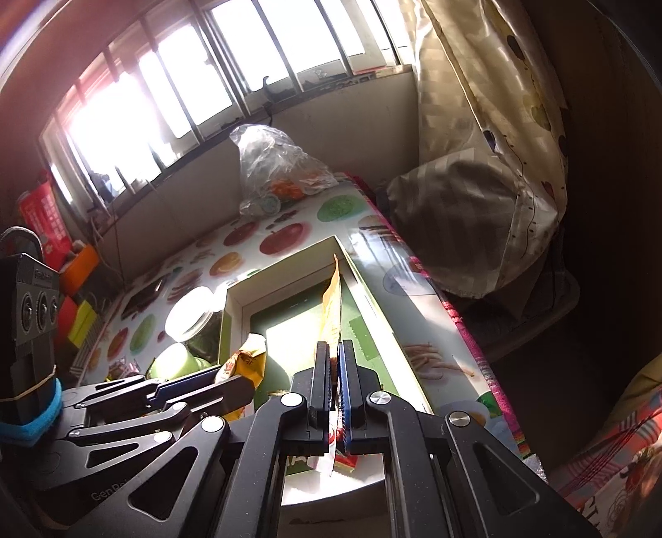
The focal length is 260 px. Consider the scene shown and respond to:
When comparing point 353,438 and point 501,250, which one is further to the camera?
point 501,250

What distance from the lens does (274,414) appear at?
7.0 cm

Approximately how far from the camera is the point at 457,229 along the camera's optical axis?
0.479 metres

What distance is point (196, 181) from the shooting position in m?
0.574

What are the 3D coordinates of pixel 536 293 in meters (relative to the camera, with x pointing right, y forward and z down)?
(0.475, 0.444, 0.027)

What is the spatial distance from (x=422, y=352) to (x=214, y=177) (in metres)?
0.635

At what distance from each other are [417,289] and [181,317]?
0.248 metres

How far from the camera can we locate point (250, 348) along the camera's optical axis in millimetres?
147

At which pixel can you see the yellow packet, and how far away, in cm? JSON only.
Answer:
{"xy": [244, 364], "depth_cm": 14.3}

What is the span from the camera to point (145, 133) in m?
0.475

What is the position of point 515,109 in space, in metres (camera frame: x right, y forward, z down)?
(0.343, 0.292, -0.319)

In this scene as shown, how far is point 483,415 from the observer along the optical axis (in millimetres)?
128

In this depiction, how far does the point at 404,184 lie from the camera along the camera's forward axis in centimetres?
57.5

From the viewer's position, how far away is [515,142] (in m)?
0.319

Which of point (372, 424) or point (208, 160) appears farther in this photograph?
point (208, 160)

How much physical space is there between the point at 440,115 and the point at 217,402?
0.670m

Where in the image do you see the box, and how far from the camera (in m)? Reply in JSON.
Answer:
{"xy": [289, 285], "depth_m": 0.305}

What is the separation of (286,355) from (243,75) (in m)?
0.700

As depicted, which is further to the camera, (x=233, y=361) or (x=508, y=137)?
(x=508, y=137)
